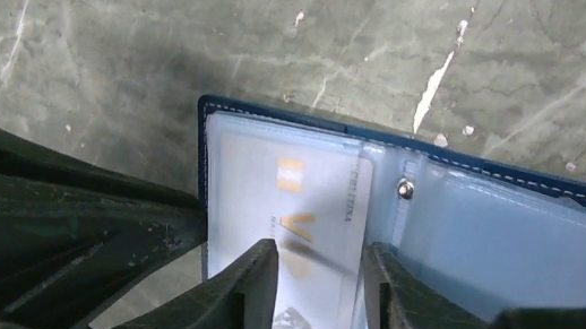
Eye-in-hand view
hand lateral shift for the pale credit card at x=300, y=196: left: 1.0 centimetres
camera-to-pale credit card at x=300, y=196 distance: 15.3 centimetres
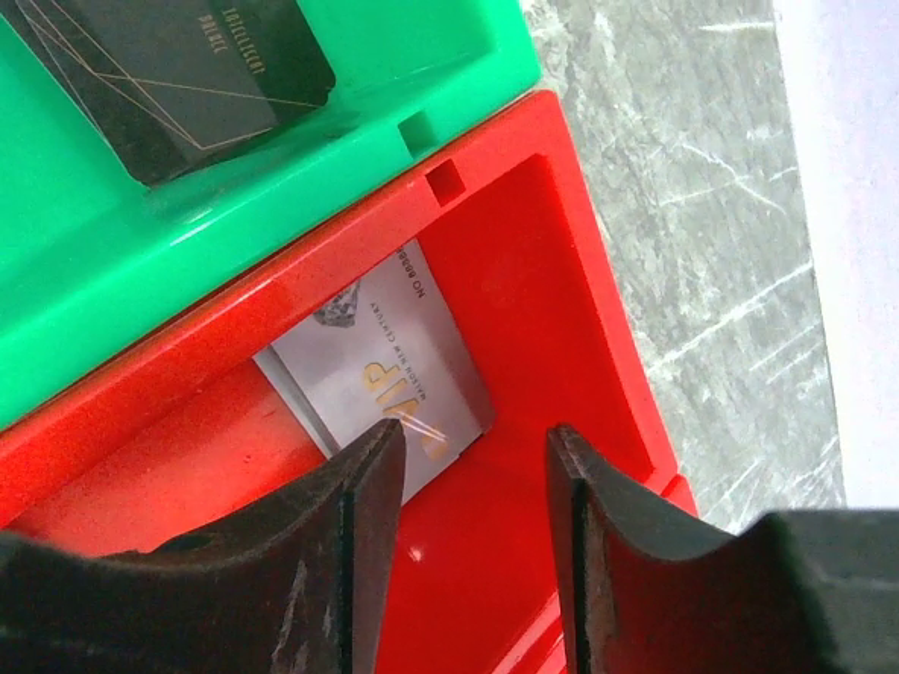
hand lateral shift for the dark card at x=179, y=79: left: 7.1 centimetres
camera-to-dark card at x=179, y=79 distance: 13.8 centimetres
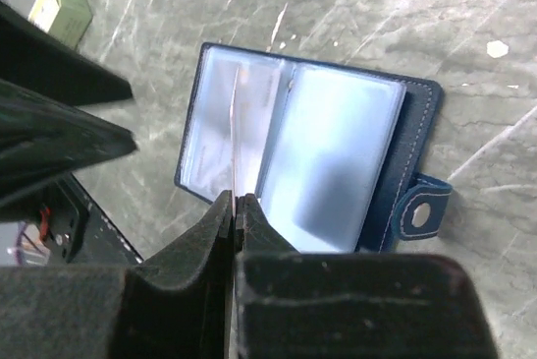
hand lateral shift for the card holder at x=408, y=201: right: 6.0 centimetres
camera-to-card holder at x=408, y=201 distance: 14.1 centimetres
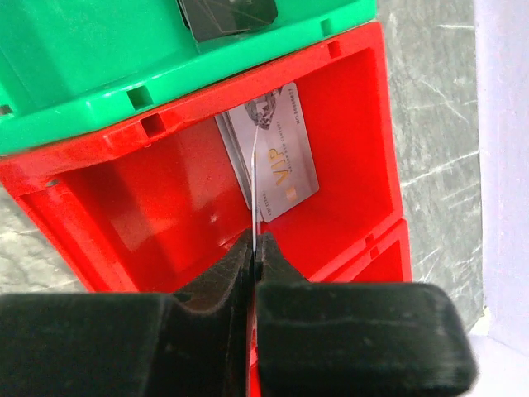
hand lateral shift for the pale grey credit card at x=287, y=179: right: 1.5 centimetres
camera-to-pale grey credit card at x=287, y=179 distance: 23.6 centimetres
